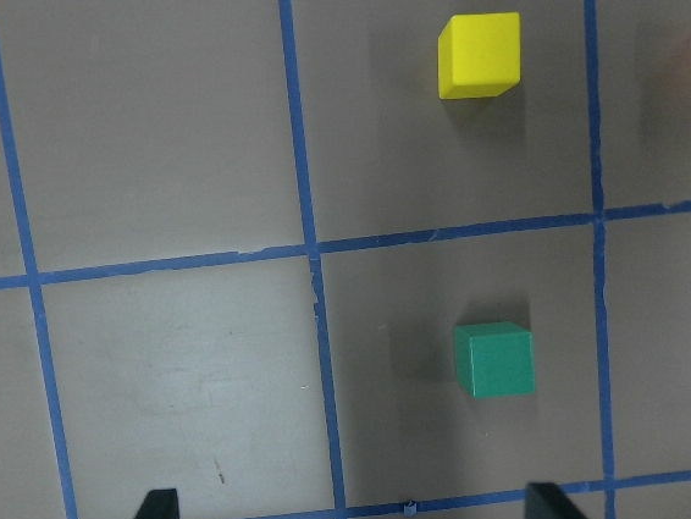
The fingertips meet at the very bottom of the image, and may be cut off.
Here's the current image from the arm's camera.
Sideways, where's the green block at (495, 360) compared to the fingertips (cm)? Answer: 13.7 centimeters right.
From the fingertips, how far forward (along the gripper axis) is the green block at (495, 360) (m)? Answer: 0.279 meters.
